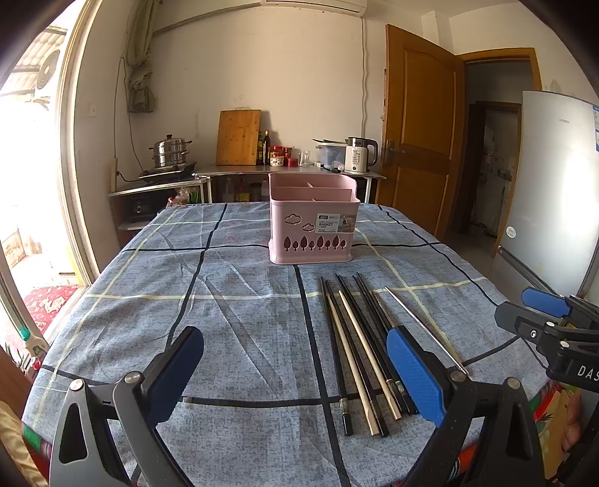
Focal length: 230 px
The distance from the camera to the pink utensil basket near (x=313, y=229) is 37.3 cm.
Between the spot at (x=212, y=267) and the chopsticks near (x=367, y=346), the more distant from the lens is the spot at (x=212, y=267).
From the chopsticks near (x=367, y=346) to the pink utensil basket near (x=313, y=229) it is 20.7 cm.
Between the table near (x=225, y=318) and the spot at (x=163, y=246), the more distant from the lens is the spot at (x=163, y=246).
Comparing the spot at (x=341, y=102) and the spot at (x=194, y=411), the smaller distance from the camera belongs to the spot at (x=194, y=411).
From where the picture was taken, the spot at (x=198, y=241) is about 44.5 cm away.
The spot at (x=387, y=122) lies at roughly 126.5 cm from the camera.
